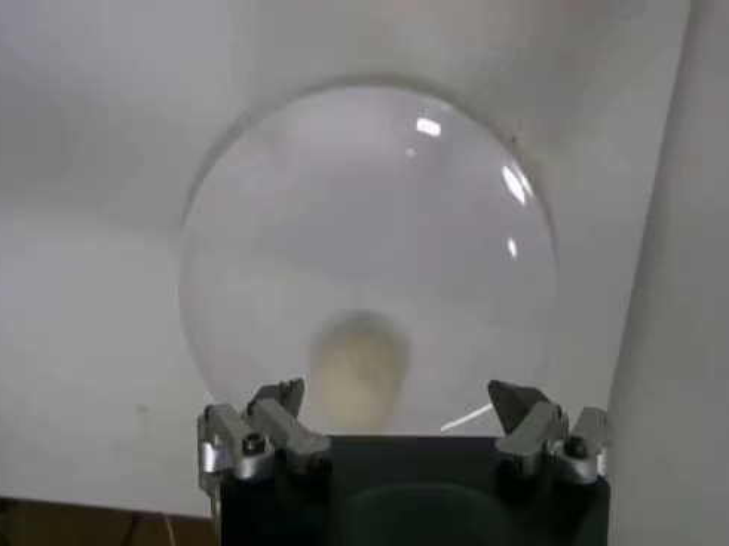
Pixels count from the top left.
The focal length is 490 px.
**What's the z-distance of the spot at pixel (398,248) from the camera in inches? Answer in a sentence.**
Judging by eye, the spot at pixel (398,248) is 16.6 inches from the camera.

**Estimate the distance between the camera and the plate near (340,223). [inches] Answer in a sentence.**
Seen from the camera, the plate near (340,223) lies at a depth of 16.3 inches.

**Is the spot at pixel (159,370) out past 20 inches from the camera? True or false?**
False

**Not the pixel distance, the real one: how far is the spot at pixel (330,37) from the plate near (340,223) in inches? Answer in a sentence.**
The straight-line distance between the spot at pixel (330,37) and the plate near (340,223) is 6.1 inches.

